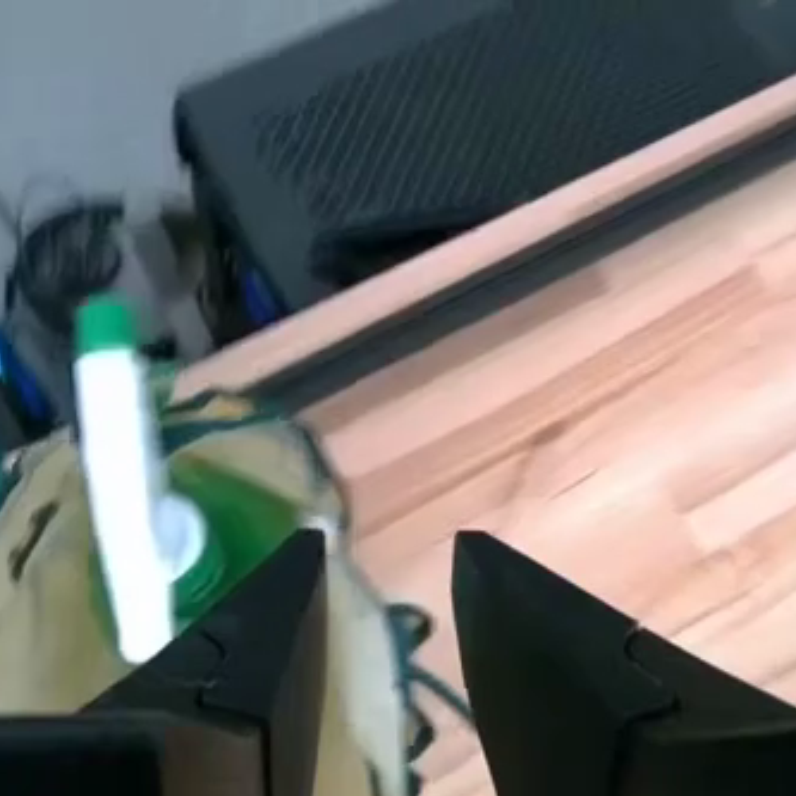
From fingertips to the bottle at (x=127, y=515), what's the distance, in mm? Answer in JSON.
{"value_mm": 109}
